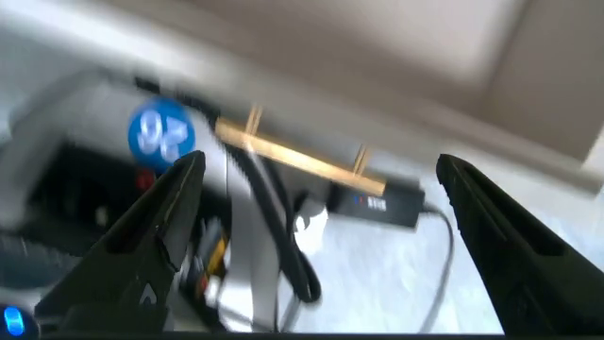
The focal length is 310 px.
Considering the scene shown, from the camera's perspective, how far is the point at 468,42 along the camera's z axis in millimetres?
306

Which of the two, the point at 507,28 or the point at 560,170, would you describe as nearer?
the point at 560,170

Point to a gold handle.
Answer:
(301, 158)

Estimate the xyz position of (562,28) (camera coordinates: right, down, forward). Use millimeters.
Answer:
(202, -108, 237)

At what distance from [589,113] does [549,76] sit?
0.056 meters

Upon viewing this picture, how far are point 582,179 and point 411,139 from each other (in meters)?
0.112

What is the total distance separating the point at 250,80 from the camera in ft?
0.530

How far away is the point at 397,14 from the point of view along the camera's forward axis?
0.303 metres

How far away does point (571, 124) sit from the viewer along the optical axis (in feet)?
0.654

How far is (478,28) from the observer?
0.999 ft

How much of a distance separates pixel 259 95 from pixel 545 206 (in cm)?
18.2

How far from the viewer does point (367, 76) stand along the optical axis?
0.312 m

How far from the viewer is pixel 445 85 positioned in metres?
0.312

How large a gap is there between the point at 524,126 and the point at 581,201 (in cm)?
7.7

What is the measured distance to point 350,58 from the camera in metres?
0.309

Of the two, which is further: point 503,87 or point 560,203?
point 503,87

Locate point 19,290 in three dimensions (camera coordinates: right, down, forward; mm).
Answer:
(-222, 97, 243)
